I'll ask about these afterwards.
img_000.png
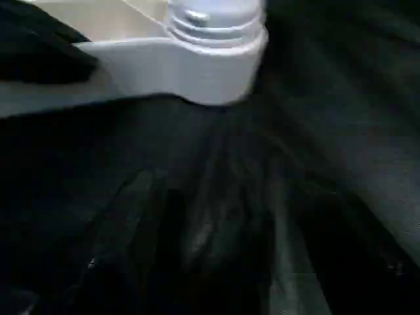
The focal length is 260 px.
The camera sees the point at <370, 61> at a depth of 0.227 metres.
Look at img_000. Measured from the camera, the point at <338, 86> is 0.204 metres away.
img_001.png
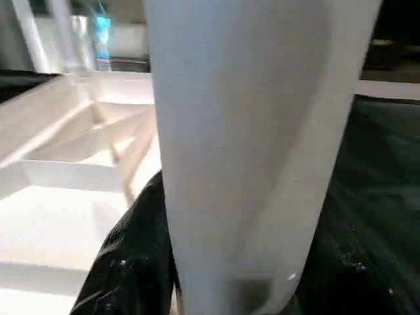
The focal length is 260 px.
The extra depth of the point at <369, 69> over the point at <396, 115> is 0.428 metres.
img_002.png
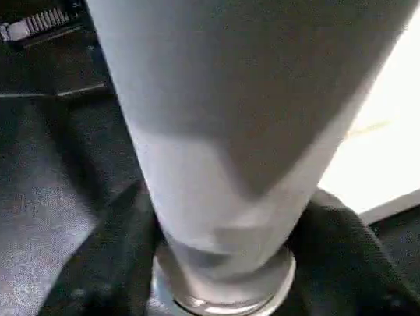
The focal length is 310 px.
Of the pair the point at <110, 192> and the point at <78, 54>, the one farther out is the point at <78, 54>.
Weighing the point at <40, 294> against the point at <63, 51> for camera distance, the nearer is the point at <40, 294>.
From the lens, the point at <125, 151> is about 0.187 metres away.
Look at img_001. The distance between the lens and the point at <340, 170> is 0.334 metres.
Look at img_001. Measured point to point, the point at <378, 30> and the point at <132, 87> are 0.825 metres apart.
